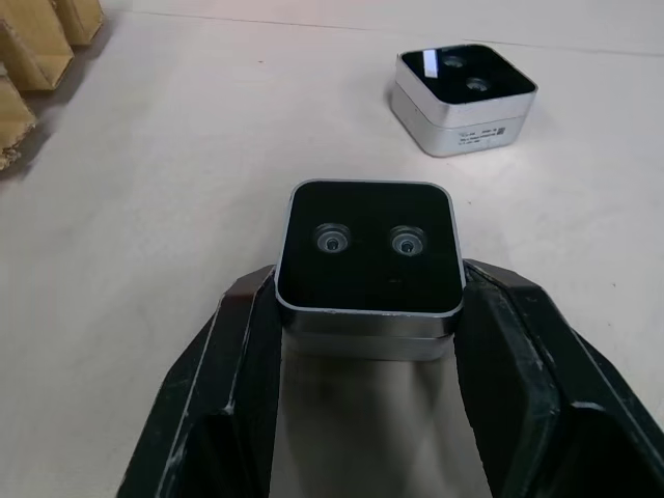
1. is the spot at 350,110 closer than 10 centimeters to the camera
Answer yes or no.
No.
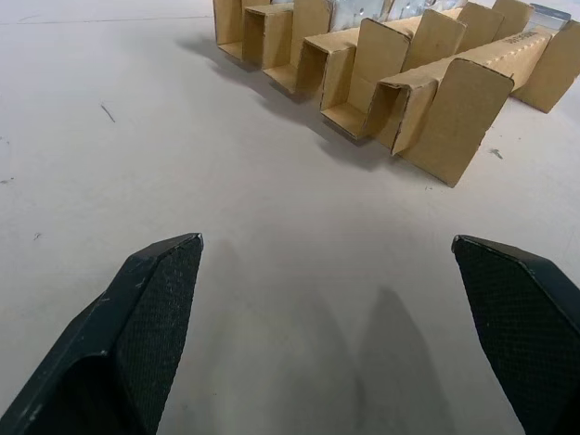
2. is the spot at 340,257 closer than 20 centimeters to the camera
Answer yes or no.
Yes.
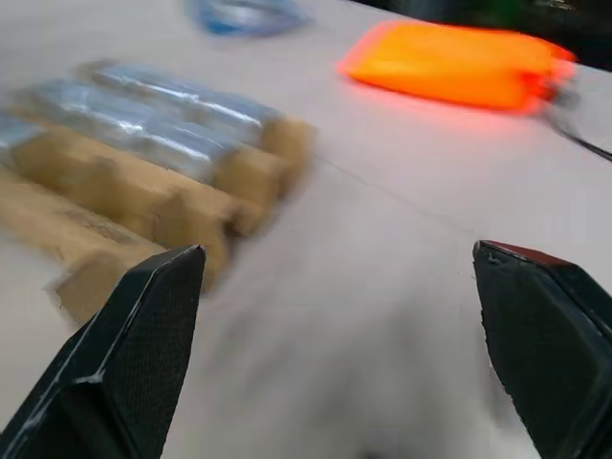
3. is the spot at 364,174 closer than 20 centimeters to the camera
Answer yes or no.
No.
